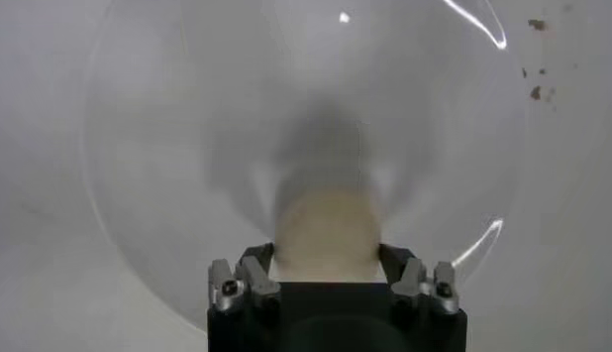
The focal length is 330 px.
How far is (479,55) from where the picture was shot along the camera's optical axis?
24.7cm

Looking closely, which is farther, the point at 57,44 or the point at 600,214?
the point at 600,214

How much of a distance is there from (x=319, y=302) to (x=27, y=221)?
231mm

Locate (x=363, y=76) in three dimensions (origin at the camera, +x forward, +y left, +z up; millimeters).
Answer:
(250, -44, 76)

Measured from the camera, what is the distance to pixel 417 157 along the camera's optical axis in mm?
255

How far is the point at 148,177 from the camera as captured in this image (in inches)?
9.28

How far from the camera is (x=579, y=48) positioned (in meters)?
0.27

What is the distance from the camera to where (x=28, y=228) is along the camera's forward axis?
0.792ft

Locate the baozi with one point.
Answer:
(327, 229)

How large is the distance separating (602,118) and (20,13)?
46.0 cm

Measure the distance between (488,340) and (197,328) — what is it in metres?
0.24

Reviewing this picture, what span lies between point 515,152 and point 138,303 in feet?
1.03

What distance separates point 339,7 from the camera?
9.61 inches

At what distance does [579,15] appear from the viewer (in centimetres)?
26.5

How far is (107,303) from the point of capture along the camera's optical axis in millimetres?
247

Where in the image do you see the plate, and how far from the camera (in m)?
(169, 140), 0.239 m

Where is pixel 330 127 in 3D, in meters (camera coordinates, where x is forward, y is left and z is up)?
(0.250, -0.019, 0.037)

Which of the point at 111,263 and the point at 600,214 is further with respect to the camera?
the point at 600,214
